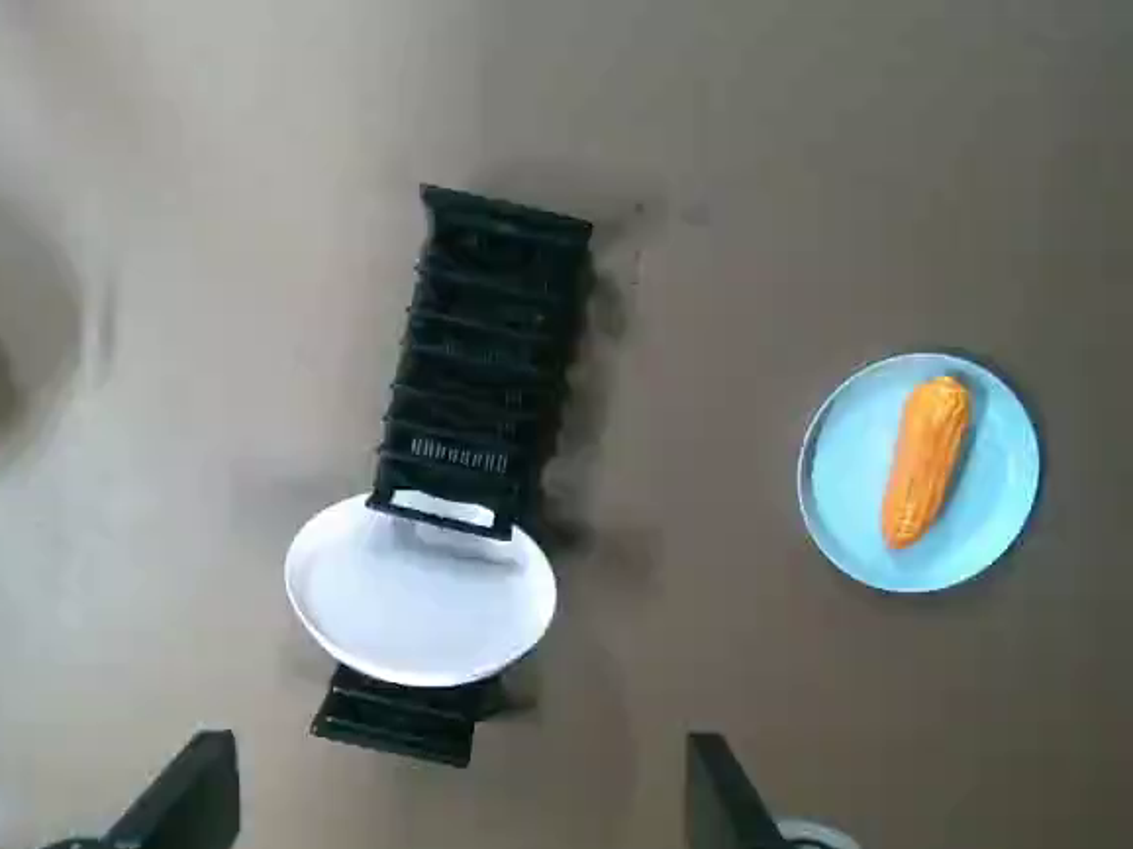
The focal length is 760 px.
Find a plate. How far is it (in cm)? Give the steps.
Location: (847, 446)
Edges: (798, 472), (1039, 472)
Size in pixels = 1039 - 798 = 241 px
True size ≈ 18.3 cm
Depth = focal length * true size / size in pixels = 760 * 18.3 / 241 = 57.7 cm
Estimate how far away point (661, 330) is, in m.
0.588
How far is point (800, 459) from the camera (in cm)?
58.9
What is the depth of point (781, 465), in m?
0.598
